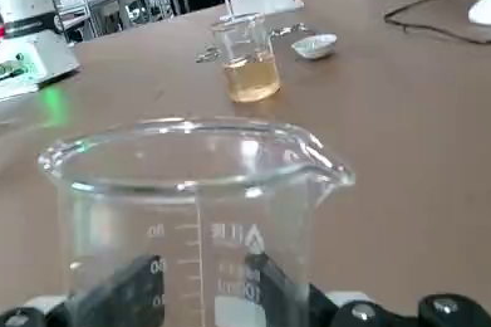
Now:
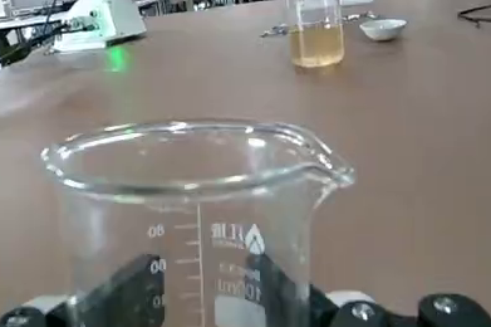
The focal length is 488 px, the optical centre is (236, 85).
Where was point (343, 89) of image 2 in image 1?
hidden
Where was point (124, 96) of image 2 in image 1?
hidden
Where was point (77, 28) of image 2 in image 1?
[4, 75]
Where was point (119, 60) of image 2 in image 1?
[56, 105]
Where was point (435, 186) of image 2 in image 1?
[380, 255]
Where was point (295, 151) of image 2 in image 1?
moved
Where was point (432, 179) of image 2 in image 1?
[377, 245]
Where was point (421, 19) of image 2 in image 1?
[350, 23]
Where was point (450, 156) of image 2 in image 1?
[391, 211]
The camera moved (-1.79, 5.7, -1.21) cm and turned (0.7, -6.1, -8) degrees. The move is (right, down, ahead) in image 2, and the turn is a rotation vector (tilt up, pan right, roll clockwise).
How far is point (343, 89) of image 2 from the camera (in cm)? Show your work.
Same point in image 1: hidden, so can't triangulate
Depth by eye ≈ 51.3 cm
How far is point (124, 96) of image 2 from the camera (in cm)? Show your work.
Same point in image 1: hidden, so can't triangulate
Depth by eye ≈ 62.2 cm
